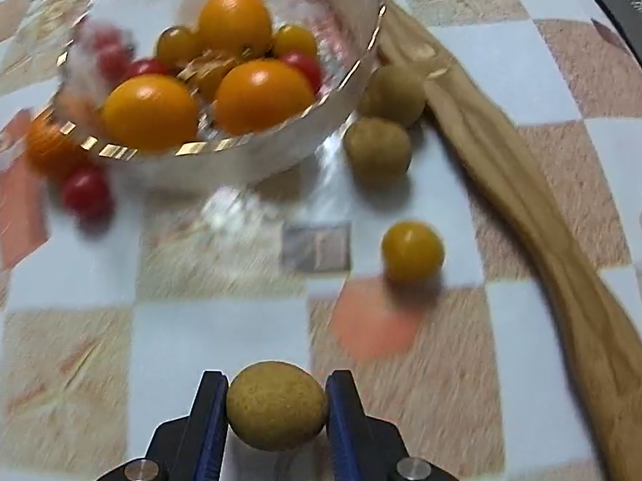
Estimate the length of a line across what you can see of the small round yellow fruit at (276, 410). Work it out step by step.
Real size ~ 2.2 cm
Edge pixels: (276, 362), (276, 450)
Size in the image = 450 - 362 = 88 px
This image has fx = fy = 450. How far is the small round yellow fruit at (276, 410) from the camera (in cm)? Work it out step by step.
Distance from the camera = focal length * real size / size in the image = 450 * 2.2 / 88 = 11.3 cm
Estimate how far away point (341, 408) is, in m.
0.095
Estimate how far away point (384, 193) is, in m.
0.160
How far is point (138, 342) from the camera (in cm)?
15.3
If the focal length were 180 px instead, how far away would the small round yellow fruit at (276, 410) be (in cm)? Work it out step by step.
Distance from the camera = focal length * real size / size in the image = 180 * 2.2 / 88 = 4.5 cm
